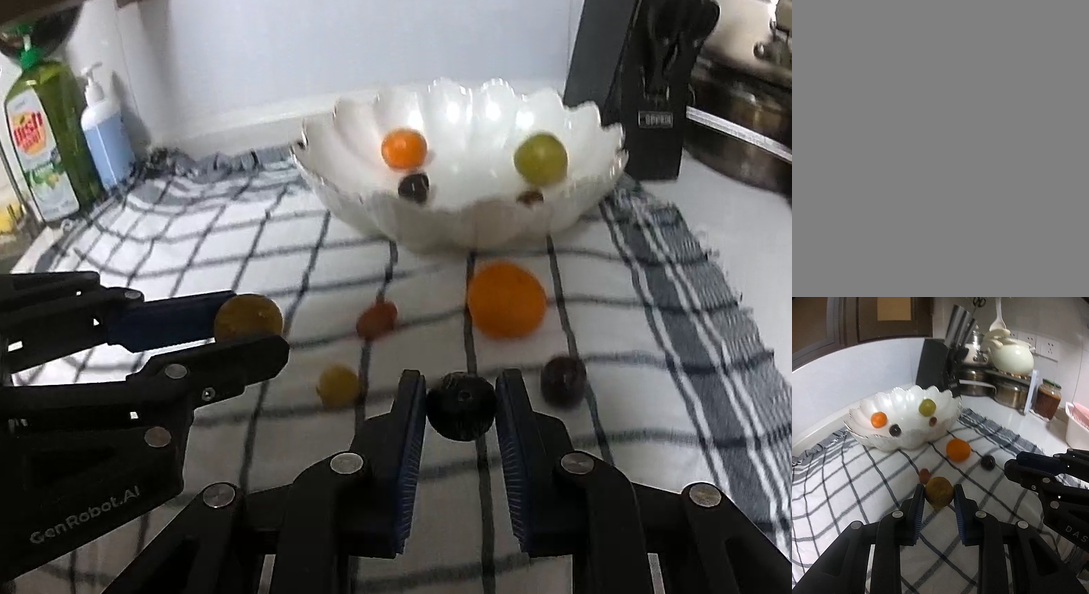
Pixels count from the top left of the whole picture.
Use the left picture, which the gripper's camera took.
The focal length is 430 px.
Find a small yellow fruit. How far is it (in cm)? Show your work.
Location: (337, 384)
Opposite edges: (330, 365), (348, 407)
Size in the image = √((348 − 330)² + (407 − 365)²) = 46 px
Physical size ≈ 2.4 cm
Distance from the camera = focal length × physical size ÷ size in the image = 430 × 2.4 ÷ 46 = 22.4 cm
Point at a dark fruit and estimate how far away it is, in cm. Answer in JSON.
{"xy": [461, 406], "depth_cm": 11.6}
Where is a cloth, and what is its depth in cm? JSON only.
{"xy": [662, 344], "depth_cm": 24.1}
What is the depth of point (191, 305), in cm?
13.8
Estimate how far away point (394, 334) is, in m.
0.256
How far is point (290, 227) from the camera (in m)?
0.355
